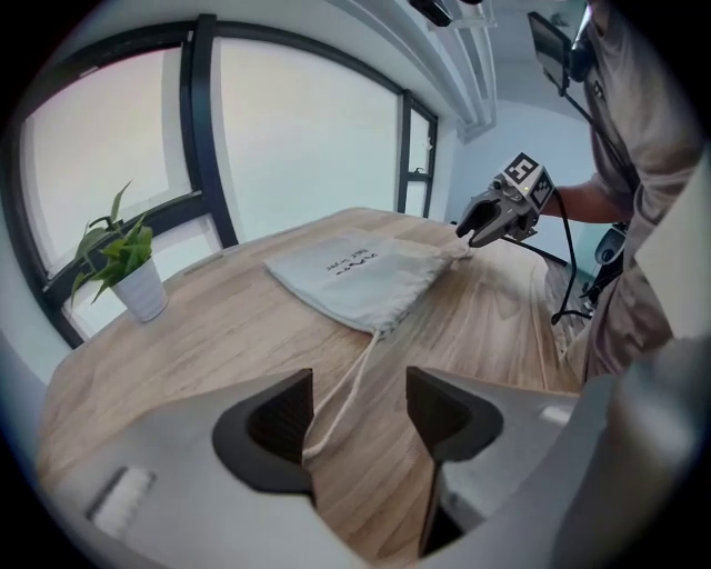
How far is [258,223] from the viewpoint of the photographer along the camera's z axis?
773 millimetres

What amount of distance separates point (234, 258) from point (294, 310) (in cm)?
28.4

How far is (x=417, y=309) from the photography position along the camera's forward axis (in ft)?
0.708

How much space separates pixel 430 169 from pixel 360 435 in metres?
2.761

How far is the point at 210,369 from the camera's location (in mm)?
139

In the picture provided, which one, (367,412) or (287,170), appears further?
(287,170)

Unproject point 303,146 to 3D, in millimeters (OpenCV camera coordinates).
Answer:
(-306, -798, 754)

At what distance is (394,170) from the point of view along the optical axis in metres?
1.459

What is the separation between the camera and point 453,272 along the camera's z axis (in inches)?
11.29

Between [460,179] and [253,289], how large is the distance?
10.445ft

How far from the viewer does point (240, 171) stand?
59.1cm

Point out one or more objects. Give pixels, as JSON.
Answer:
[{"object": "string", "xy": [353, 389]}]

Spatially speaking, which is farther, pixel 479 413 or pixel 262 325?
pixel 262 325

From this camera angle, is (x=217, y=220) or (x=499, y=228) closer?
(x=499, y=228)

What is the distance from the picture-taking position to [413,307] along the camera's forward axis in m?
0.219

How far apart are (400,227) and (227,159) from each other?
809mm

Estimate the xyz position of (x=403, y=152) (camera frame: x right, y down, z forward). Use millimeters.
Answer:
(453, -1344, 1373)

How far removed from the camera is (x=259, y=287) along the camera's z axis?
10.23 inches
